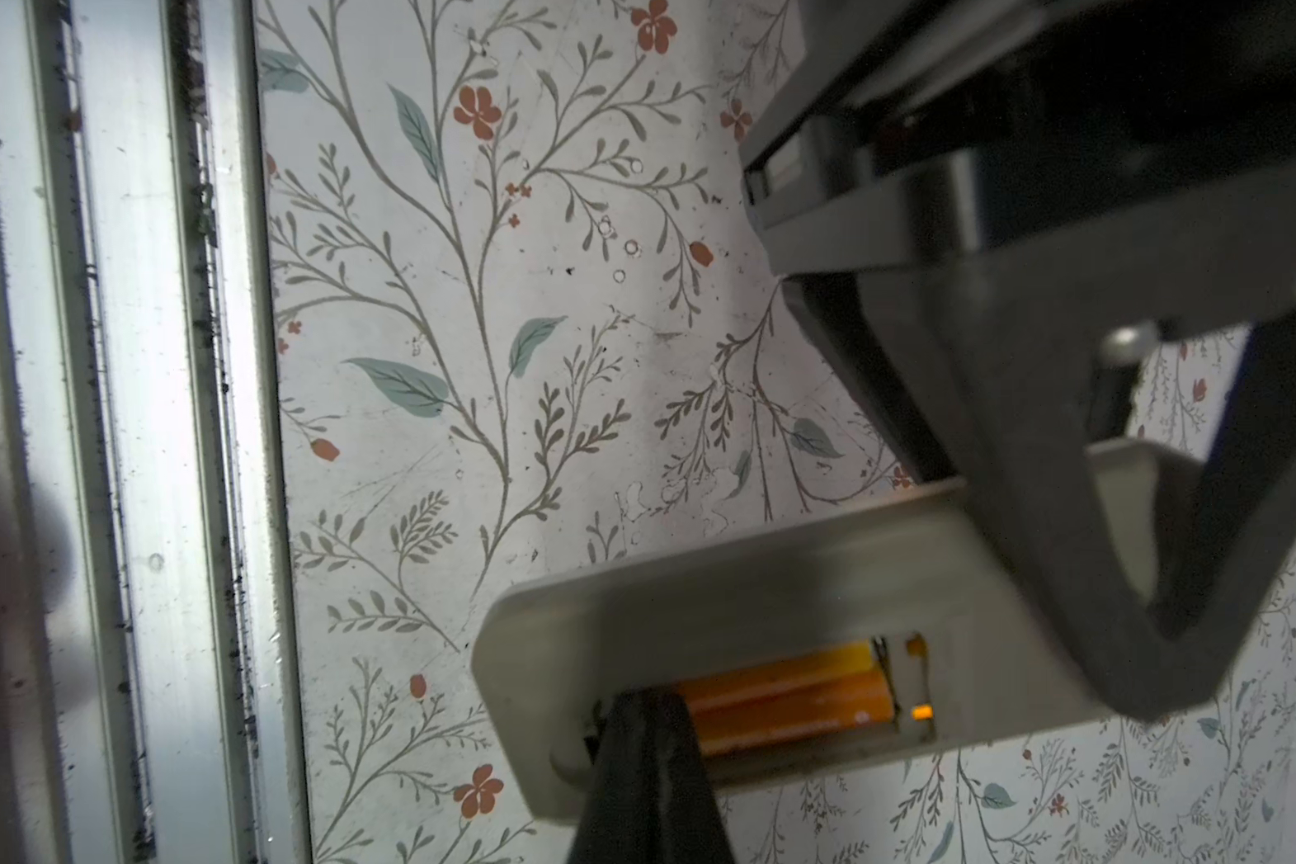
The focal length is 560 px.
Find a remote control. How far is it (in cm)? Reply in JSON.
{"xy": [722, 607], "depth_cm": 8.8}
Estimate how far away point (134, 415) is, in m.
0.17
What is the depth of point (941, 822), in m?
0.31
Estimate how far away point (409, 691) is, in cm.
20.3
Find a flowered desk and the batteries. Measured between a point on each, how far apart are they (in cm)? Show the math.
Flowered desk: at (466, 273), depth ≈ 19.8 cm
Batteries: at (786, 698), depth ≈ 9.2 cm
Offset in the image plane ≈ 12.7 cm
Depth offset = 19.8 - 9.2 = 10.6 cm
Total distance = sqrt(offset in the image plane^2 + depth offset^2) = sqrt(12.7^2 + 10.6^2) = 16.5 cm
